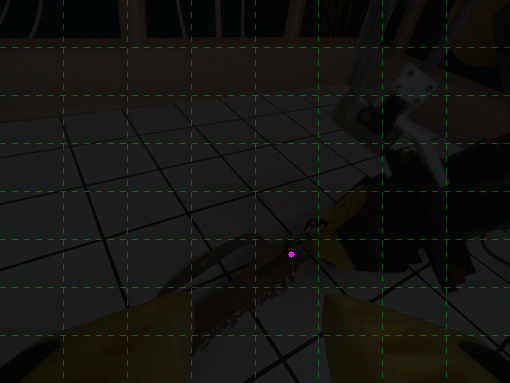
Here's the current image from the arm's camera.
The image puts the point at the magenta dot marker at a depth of 25.4 centimeters.
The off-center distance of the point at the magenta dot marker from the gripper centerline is 2.8 centimeters to the right.
